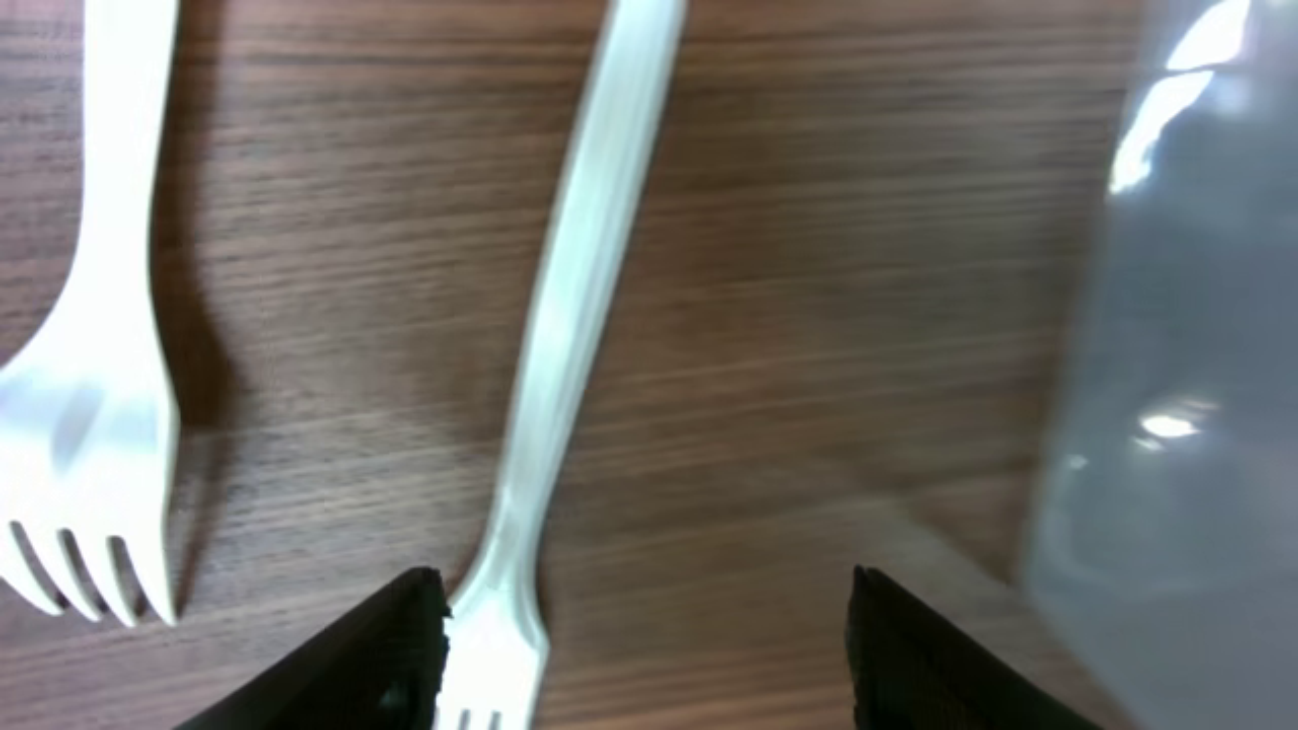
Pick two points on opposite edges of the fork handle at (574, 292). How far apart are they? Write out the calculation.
True size ≈ 1.2 cm
Edges: (538, 283), (608, 301)
Size in pixels = √((608 - 538)² + (301 - 283)²) = 72 px
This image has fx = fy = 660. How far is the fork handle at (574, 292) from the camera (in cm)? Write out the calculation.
Distance from the camera = focal length × true size / size in pixels = 660 × 1.2 / 72 = 11.0 cm
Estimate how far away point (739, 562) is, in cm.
13.9
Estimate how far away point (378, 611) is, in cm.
7.7
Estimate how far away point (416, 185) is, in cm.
10.0
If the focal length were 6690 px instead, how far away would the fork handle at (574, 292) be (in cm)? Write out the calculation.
Distance from the camera = focal length × true size / size in pixels = 6690 × 1.2 / 72 = 111.5 cm
